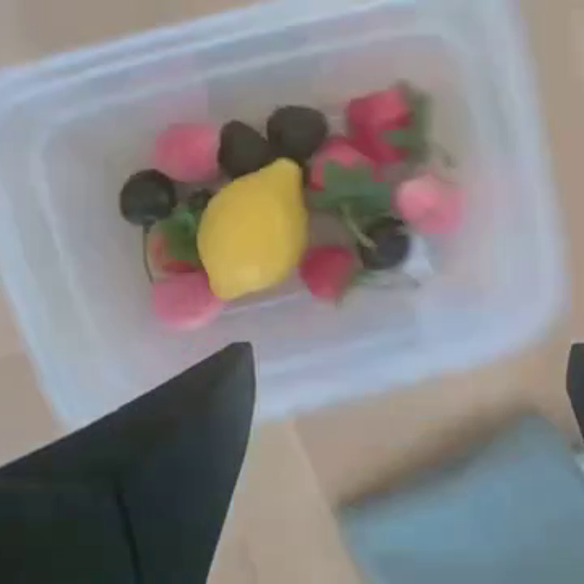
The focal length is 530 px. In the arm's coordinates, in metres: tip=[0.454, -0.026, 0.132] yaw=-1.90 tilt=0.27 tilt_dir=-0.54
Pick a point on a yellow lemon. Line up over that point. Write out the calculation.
Yellow lemon: at (250, 226)
Spot straight below the gripper: (369, 303)
Offset right in the image: about -0.049 m
Offset up in the image: about 0.035 m
Image right, in the arm's axes = (cos(yaw), sin(yaw)) = (cos(-1.90), sin(-1.90)) = (-0.323, -0.946)
Image up, in the arm's axes = (-sin(yaw), cos(yaw)) = (0.946, -0.323)
Move = offset right * image right + offset up * image up = -0.049 * (-0.323, -0.946) + 0.035 * (0.946, -0.323) = (0.049, 0.035) m
Target = tip + move = (0.454, -0.026) + (0.049, 0.035) = (0.503, 0.009) m
Distance to move = sqrt(0.049^2 + 0.035^2) = 0.060 m
Lined up before moving (within 0.02 m)? 0.060 >= 0.02, so no
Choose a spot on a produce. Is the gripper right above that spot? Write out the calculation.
Produce: at (283, 205)
Spot straight below the gripper: (369, 303)
Offset right in the image: about -0.036 m
Offset up in the image: about 0.043 m
Image right, in the arm's axes = (cos(yaw), sin(yaw)) = (cos(-1.90), sin(-1.90)) = (-0.323, -0.946)
Image up, in the arm's axes = (-sin(yaw), cos(yaw)) = (0.946, -0.323)
Move = offset right * image right + offset up * image up = -0.036 * (-0.323, -0.946) + 0.043 * (0.946, -0.323) = (0.052, 0.020) m
Target = tip + move = (0.454, -0.026) + (0.052, 0.020) = (0.506, -0.006) m
Distance to move = sqrt(0.052^2 + 0.020^2) = 0.056 m
Lined up (within 0.02 m)? 0.056 >= 0.02, so no
